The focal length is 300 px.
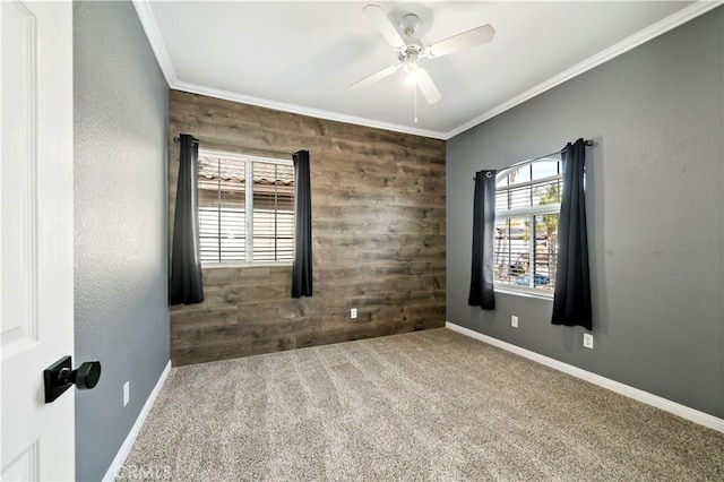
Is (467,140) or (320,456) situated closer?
(320,456)

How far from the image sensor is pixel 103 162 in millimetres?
1443

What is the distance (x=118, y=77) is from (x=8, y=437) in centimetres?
182

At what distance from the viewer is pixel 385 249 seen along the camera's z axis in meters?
3.95

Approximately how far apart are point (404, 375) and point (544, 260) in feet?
6.16

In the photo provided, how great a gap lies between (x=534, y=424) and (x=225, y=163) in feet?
11.7

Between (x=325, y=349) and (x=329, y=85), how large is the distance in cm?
285

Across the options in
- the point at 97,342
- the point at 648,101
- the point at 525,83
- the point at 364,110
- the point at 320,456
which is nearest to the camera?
the point at 97,342

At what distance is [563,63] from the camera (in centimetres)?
266

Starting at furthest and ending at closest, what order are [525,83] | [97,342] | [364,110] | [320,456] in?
[364,110], [525,83], [320,456], [97,342]

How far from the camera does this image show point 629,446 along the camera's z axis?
1.81 metres

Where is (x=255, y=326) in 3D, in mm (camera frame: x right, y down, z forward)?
(-1166, 931, 3238)

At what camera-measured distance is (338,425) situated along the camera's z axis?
199 centimetres

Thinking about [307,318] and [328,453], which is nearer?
[328,453]

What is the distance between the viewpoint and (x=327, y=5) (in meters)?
2.00

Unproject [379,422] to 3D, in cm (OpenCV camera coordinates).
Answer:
(12, 124, 204)

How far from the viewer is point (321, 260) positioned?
3564 mm

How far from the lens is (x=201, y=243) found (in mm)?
3072

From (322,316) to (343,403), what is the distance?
136 centimetres

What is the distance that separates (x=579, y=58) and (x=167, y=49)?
3489 millimetres

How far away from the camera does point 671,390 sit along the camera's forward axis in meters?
2.16

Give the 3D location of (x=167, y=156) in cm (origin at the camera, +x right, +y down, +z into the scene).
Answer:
(-186, -81, 285)

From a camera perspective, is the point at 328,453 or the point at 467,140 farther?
the point at 467,140
